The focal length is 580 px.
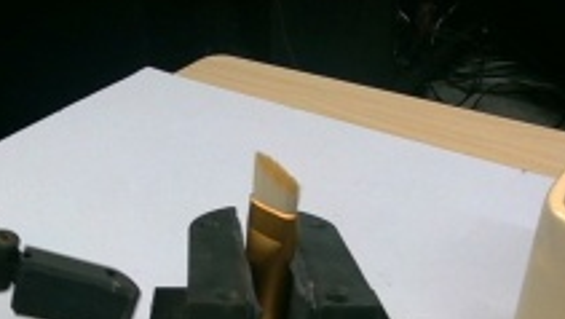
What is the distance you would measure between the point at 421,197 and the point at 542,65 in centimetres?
180.0

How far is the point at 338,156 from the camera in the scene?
1.506 feet

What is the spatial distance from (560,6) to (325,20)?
756 millimetres

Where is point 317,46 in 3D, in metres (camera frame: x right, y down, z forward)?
(0.094, -0.322, 1.761)

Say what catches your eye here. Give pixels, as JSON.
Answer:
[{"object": "brush", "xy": [263, 253]}]

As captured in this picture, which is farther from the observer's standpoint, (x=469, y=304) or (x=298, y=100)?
(x=298, y=100)

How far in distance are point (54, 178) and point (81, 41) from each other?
1.07 metres

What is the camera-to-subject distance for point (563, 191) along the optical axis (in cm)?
21.6

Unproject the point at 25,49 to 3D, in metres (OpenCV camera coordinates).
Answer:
(-0.588, -0.253, 1.300)

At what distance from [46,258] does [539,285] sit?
0.18 metres

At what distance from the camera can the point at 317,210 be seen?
0.40 m

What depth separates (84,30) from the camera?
1.44 m

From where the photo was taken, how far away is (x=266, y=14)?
1.74 m

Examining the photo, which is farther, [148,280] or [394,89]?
[394,89]

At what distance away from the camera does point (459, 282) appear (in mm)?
335

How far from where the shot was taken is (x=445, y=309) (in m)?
0.32

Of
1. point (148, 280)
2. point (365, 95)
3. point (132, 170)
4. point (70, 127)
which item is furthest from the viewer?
point (365, 95)

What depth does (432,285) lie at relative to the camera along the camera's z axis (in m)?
0.34
